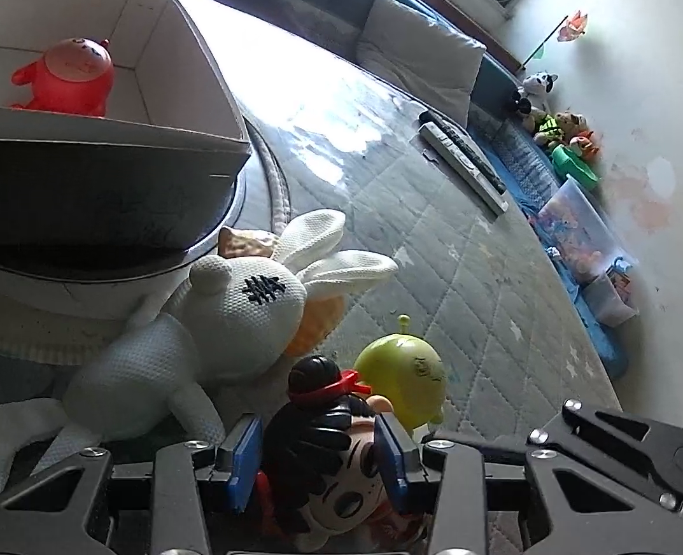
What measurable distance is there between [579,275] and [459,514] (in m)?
1.94

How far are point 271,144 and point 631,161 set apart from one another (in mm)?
2175

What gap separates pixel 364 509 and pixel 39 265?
0.561 ft

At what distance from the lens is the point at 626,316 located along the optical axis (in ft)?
5.65

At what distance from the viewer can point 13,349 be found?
152 mm

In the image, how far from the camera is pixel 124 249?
21.7 cm

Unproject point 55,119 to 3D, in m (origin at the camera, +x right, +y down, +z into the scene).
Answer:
(-0.100, -0.058, 0.140)

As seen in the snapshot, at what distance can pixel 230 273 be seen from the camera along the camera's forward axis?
166mm

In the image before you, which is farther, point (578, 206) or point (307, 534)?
point (578, 206)

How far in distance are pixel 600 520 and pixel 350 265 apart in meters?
0.17

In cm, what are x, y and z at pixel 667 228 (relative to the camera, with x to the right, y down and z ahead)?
(145.3, -24.5, 173.8)

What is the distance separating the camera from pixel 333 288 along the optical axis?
210 mm

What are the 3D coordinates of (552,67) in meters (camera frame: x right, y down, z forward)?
(1.216, -1.221, 2.334)

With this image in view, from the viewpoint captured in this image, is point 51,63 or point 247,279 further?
point 51,63

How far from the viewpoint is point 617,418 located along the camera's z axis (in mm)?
177

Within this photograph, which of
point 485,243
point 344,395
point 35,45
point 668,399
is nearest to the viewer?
point 344,395

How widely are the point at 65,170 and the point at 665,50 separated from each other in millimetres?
2643

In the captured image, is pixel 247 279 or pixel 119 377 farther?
pixel 247 279

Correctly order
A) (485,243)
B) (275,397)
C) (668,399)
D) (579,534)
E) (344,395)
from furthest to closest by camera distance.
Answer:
(668,399) > (485,243) > (275,397) > (344,395) > (579,534)

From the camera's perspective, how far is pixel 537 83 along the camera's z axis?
88.85 inches

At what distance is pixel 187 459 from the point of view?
0.09 m

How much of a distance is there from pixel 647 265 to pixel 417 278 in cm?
193.3

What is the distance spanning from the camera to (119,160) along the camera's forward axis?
0.17 m
